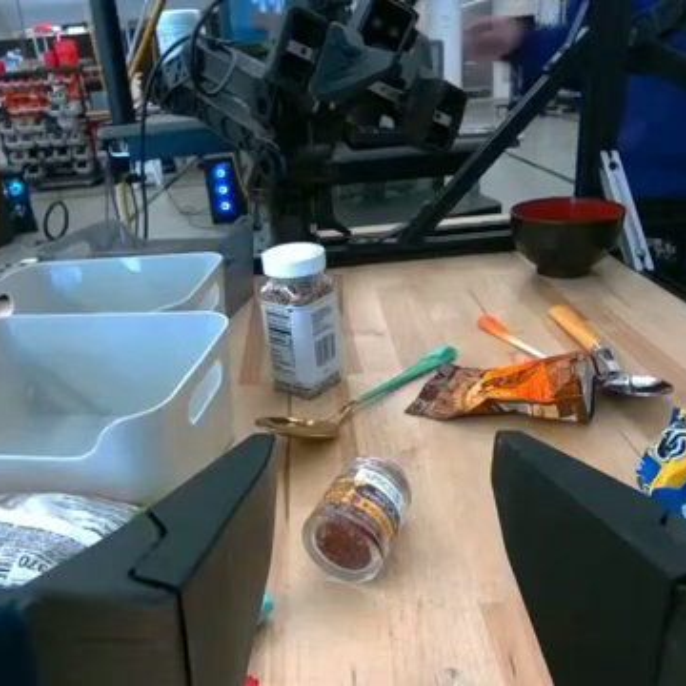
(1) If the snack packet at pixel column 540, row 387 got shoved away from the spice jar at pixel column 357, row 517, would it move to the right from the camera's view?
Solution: yes
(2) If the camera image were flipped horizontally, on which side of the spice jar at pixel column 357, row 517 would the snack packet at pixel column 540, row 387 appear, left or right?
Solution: left
